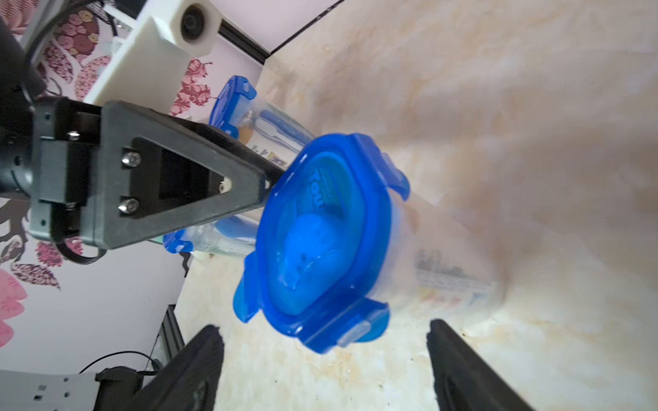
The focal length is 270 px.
For point (217, 161) and point (235, 82), which is farther from the camera?
=> point (235, 82)
depth from camera for point (179, 127)
(Unit: centimeters) No need to be exact. Leave out the unit.
=> 13
Figure out whether point (632, 95) or point (326, 53) is nearer the camera.
=> point (632, 95)
For point (214, 240) and point (169, 335), which is farther from the camera?
=> point (169, 335)
Give an estimate of the distance between point (214, 240) and point (169, 335). (Unit: centimeters) No need to be exact. Leave out the unit.
=> 47
